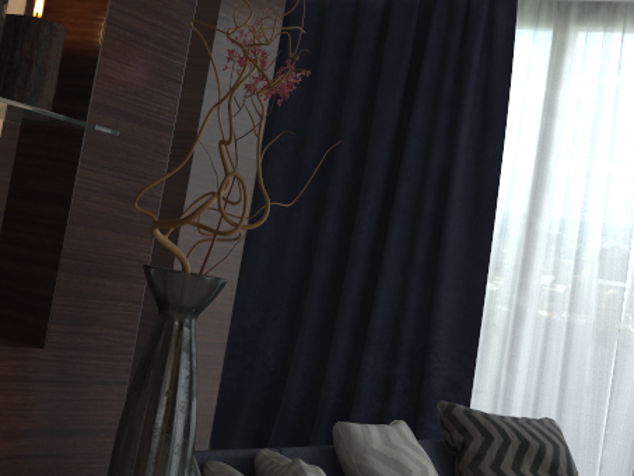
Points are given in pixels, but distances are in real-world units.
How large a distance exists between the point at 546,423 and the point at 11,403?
379 centimetres

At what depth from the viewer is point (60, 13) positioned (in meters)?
1.52

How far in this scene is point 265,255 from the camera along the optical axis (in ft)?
21.0

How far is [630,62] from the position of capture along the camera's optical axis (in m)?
5.71

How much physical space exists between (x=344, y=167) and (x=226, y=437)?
1521 mm

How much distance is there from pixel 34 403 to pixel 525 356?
178 inches

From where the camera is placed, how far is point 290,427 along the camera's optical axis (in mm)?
6226

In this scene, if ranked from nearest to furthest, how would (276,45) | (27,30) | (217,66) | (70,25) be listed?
(27,30) < (70,25) < (217,66) < (276,45)

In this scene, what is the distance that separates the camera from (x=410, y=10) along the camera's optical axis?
617 cm

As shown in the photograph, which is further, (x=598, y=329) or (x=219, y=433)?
(x=219, y=433)

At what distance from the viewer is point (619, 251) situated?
5.64 meters

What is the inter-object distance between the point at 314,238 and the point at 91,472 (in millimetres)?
4778

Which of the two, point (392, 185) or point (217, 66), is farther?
point (392, 185)

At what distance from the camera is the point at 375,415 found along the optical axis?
19.9 ft

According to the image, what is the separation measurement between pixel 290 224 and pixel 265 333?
0.57m

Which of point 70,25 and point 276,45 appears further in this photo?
point 276,45

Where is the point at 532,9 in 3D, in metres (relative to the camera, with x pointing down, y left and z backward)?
(-1.09, -1.02, -5.97)

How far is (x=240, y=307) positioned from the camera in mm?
6443

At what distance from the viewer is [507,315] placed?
589cm

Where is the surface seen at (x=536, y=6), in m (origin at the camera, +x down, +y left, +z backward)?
(-1.10, -1.03, -5.97)

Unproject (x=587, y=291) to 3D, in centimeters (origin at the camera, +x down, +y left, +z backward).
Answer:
(23, -118, -570)

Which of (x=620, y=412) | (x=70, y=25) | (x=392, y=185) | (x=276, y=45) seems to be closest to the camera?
(x=70, y=25)

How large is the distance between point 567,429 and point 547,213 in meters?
0.96
